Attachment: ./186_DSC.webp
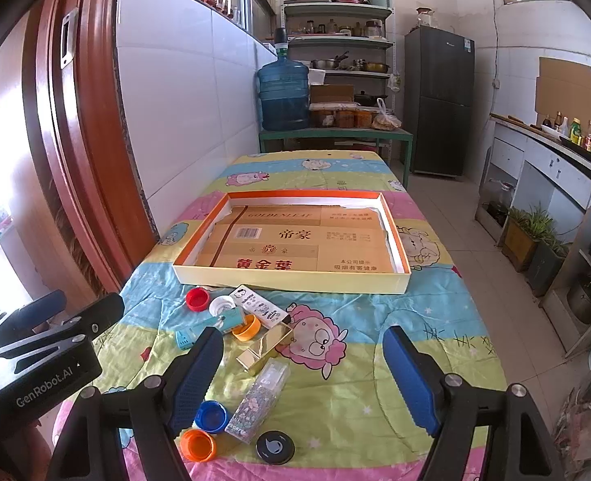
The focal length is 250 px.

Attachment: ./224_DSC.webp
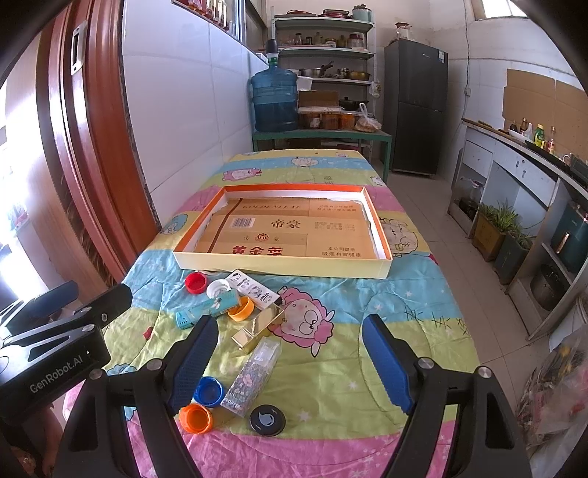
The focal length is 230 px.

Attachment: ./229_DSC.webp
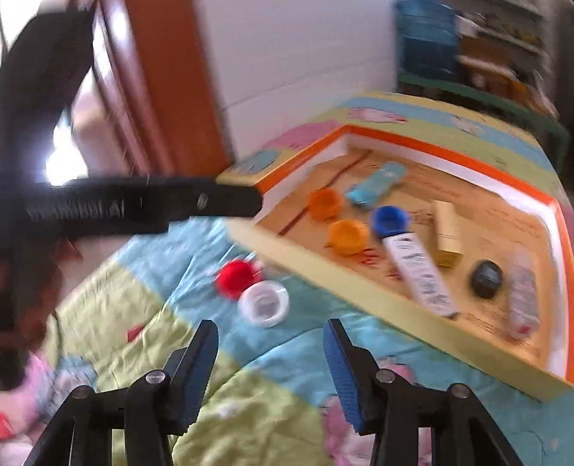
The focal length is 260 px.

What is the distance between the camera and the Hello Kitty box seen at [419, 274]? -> Approximately 0.163 m
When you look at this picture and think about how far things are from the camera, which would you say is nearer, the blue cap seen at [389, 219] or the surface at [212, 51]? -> The blue cap seen at [389, 219]
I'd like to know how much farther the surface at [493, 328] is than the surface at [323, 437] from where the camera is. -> Approximately 0.026 m
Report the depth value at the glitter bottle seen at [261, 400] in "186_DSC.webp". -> Approximately 0.171 m
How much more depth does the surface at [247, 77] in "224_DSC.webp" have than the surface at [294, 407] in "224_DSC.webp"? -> Approximately 0.759 m
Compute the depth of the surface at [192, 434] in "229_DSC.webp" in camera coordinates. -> Approximately 0.111 m
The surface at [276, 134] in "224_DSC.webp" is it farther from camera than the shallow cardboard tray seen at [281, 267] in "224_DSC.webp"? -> Yes
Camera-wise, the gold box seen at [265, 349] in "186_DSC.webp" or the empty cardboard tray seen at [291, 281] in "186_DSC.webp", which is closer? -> The gold box
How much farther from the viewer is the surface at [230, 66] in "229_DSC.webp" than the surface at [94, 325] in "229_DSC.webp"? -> Approximately 0.121 m
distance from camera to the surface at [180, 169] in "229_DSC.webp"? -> Approximately 0.302 m
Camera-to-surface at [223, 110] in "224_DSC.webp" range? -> Approximately 0.695 m
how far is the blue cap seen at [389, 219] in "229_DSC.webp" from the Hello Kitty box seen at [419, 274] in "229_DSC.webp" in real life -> Approximately 0.061 m
